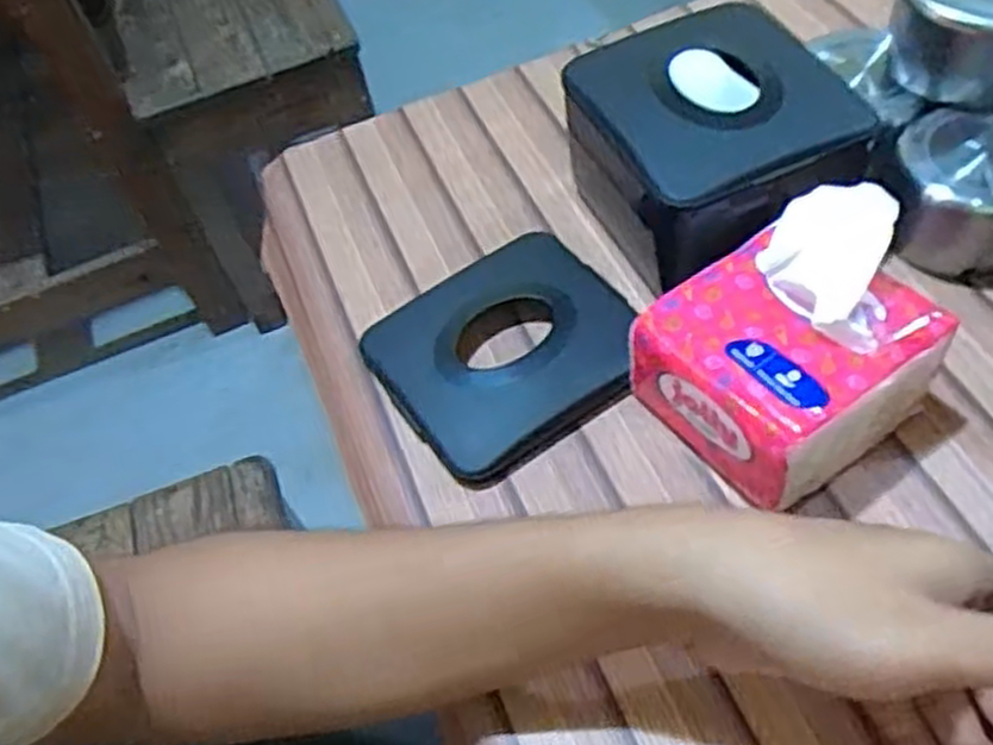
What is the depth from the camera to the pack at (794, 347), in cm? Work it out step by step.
Edge pixels: (634, 395), (898, 203)
True span across the line of sight ≈ 14.3 cm
Apparent span = √((898 − 634)² + (395 − 203)²) = 326 px
Focal length ≈ 910 px
Distance from the camera = focal length × true span ÷ apparent span = 910 × 14.3 ÷ 326 = 39.9 cm
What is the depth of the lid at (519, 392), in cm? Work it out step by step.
Edge pixels: (408, 424), (612, 285)
True span across the line of sight ≈ 12.6 cm
Apparent span = √((612 − 408)² + (424 − 285)²) = 247 px
Distance from the camera = focal length × true span ÷ apparent span = 910 × 12.6 ÷ 247 = 46.4 cm
